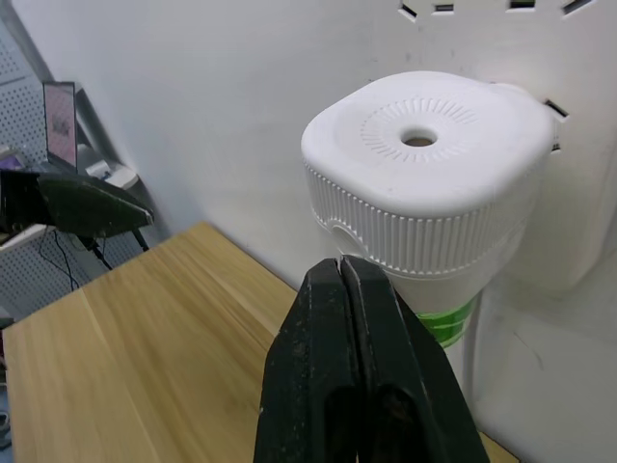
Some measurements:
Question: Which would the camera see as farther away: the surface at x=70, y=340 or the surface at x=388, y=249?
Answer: The surface at x=70, y=340

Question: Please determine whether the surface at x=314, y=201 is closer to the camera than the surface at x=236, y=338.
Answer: Yes

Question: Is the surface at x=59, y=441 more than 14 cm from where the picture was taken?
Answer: Yes

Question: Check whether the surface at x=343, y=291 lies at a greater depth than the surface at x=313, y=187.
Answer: No

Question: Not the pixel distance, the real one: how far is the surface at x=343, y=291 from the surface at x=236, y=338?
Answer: About 32.7 cm

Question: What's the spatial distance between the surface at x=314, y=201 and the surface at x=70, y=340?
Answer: About 44.2 cm

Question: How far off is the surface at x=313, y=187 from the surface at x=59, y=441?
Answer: About 36.2 cm

